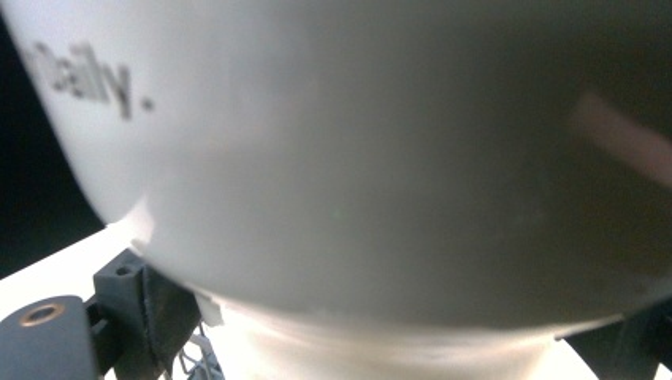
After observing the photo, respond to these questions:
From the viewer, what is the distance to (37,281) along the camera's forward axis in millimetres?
427

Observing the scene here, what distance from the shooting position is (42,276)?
43.5cm

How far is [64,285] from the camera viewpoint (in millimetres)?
418
